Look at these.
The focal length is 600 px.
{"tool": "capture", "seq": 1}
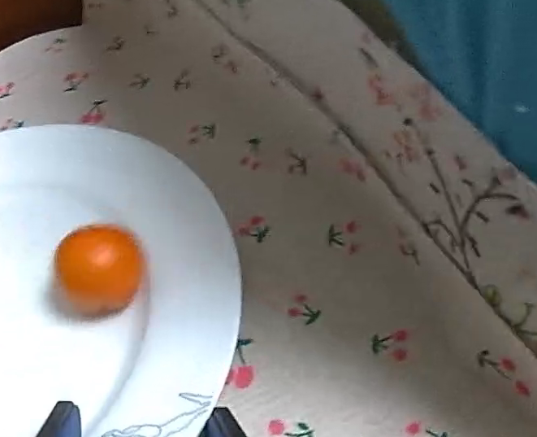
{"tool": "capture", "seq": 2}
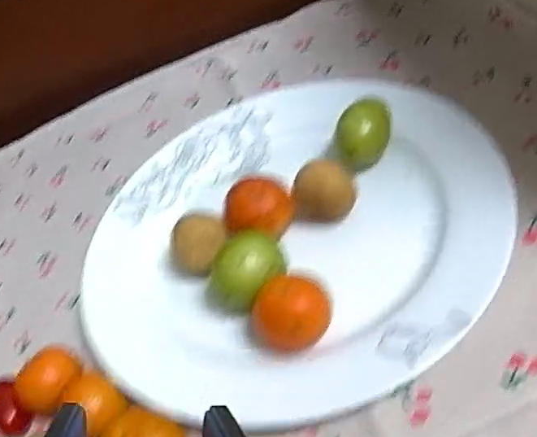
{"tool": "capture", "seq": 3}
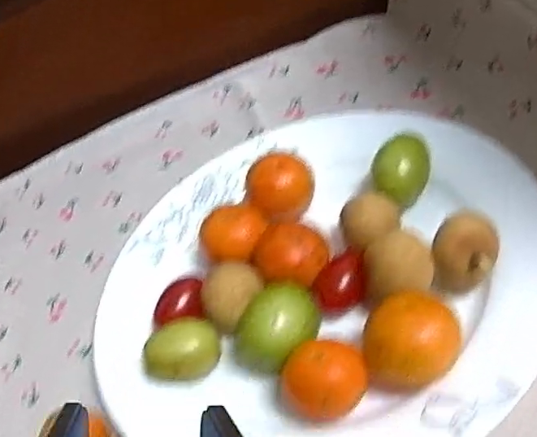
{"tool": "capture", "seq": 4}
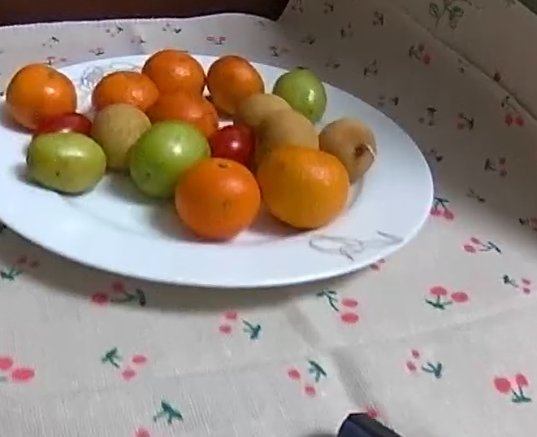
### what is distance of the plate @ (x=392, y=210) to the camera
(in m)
0.241

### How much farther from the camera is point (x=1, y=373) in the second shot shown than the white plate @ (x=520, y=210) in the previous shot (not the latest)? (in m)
0.041

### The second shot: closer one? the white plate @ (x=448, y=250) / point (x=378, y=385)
point (x=378, y=385)

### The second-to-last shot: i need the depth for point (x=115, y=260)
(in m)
0.320

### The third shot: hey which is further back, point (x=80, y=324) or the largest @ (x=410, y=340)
point (x=80, y=324)

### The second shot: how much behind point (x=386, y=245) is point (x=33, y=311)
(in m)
0.047

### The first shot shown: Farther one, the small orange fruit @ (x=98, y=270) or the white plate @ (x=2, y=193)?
white plate

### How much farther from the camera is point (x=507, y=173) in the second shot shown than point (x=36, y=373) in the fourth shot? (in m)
0.088

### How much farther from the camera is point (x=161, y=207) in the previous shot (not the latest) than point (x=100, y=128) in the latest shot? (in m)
0.073

